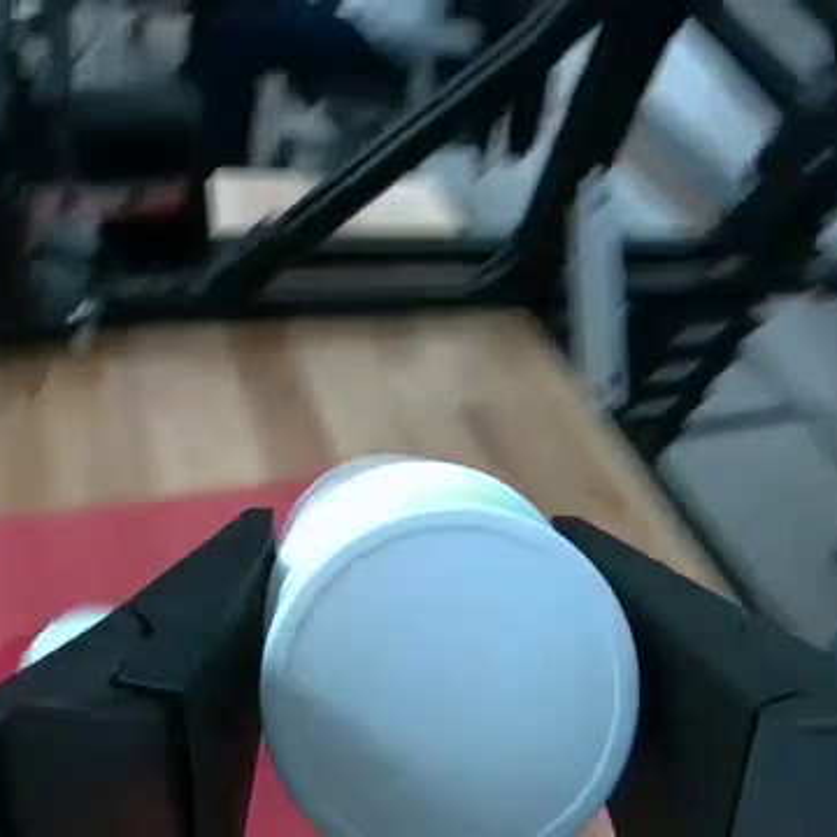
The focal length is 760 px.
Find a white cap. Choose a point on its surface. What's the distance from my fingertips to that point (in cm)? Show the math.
Where the fingertips would meet: pixel (426, 556), depth ≈ 11.0 cm
White cap: pixel (452, 687), depth ≈ 7.0 cm
Ahead = object depth − fingertip depth = 7.0 − 11.0 = -4.0 cm
Right of the fingertips ≈ -0.1 cm
Down from the fingertips ≈ 0.5 cm
Total distance = √(ahead² + right² + down²) = √((-4.0)² + (-0.1)² + 0.5²) = 4.0 cm
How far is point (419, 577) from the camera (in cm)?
7.0
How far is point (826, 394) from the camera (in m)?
2.093
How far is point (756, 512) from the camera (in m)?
1.715
